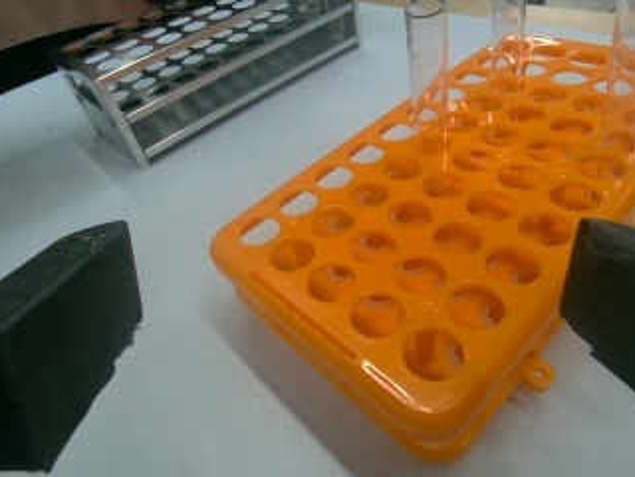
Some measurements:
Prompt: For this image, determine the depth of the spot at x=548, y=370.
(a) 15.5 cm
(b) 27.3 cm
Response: (a)

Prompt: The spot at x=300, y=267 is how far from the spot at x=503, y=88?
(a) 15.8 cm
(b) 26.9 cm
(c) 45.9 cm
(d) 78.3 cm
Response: (a)

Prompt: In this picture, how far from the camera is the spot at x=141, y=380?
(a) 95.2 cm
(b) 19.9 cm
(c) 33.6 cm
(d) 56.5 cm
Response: (b)

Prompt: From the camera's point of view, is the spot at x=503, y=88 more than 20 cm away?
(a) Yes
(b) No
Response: (a)

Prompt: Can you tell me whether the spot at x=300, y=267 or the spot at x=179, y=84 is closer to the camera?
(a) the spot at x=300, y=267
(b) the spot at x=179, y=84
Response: (a)

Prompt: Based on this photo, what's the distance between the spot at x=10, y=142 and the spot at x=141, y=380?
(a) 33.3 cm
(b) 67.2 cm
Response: (a)

